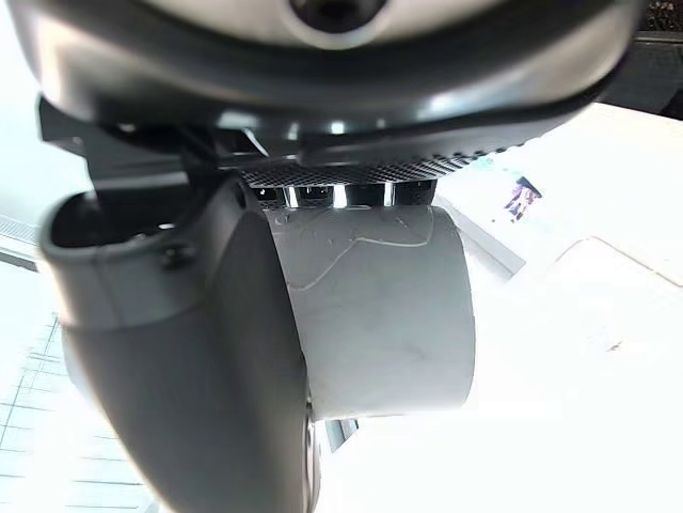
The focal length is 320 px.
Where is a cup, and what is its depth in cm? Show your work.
Pixel: (384, 310)
Endpoints: (364, 208), (389, 413)
Size in pixels = √((389 − 364)² + (413 − 208)²) = 207 px
Physical size ≈ 6.0 cm
Distance = focal length × physical size ÷ size in pixels = 320 × 6.0 ÷ 207 = 9.3 cm
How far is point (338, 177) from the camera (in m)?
0.084
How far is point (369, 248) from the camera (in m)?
0.092
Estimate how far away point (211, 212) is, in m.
0.051
